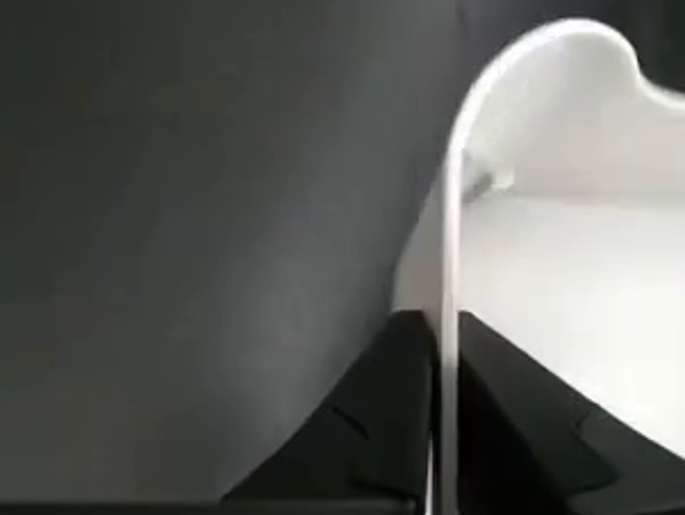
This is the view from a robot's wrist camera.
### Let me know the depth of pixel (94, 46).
About 198 mm

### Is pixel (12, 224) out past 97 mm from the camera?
Yes

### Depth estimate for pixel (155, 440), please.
About 183 mm

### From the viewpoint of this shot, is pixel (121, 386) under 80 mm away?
No

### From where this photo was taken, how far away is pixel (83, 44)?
About 198 mm

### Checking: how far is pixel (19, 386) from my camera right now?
About 186 mm

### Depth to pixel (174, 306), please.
About 188 mm

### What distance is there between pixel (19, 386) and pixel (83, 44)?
About 90 mm

